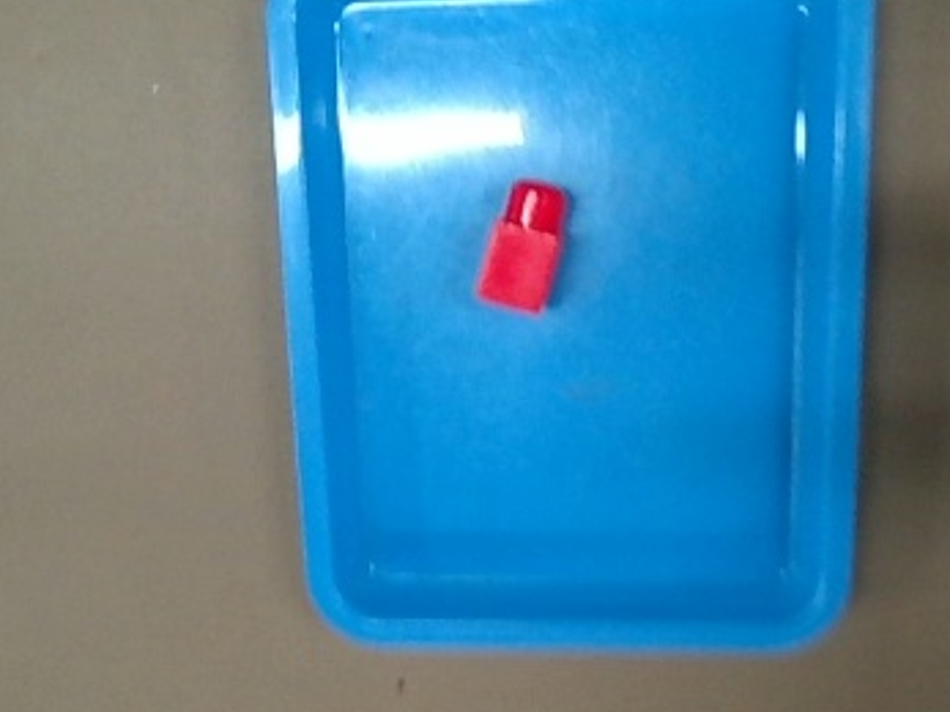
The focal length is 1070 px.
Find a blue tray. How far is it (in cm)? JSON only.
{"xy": [614, 469], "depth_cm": 53.2}
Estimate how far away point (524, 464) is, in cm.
53.4
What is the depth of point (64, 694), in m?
0.582
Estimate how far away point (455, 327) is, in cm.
52.1
